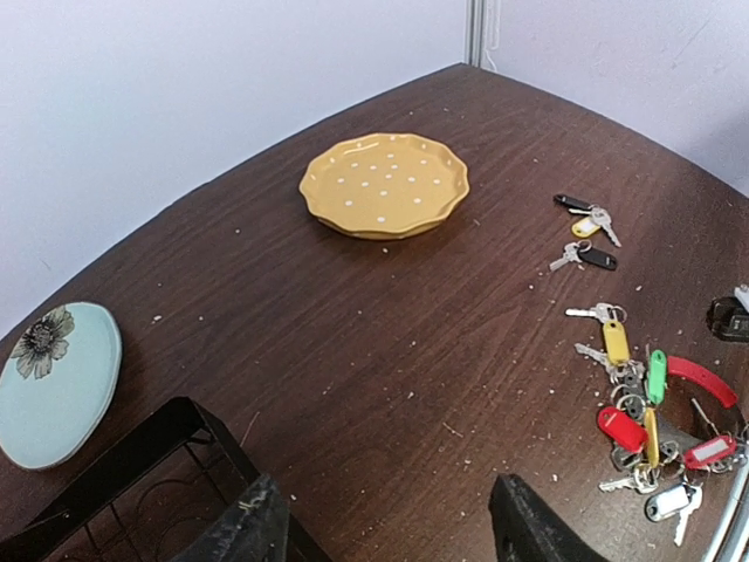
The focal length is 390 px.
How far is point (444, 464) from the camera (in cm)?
27.0
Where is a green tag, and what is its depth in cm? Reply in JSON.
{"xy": [657, 375], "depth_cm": 28.7}
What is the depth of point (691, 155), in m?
0.54
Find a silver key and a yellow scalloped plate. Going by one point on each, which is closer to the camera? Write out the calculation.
Silver key: pixel (695, 500), depth ≈ 22.2 cm
Yellow scalloped plate: pixel (380, 186), depth ≈ 45.4 cm
Compare the depths: 22.2 < 45.4
Answer: silver key
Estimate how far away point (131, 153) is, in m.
0.41
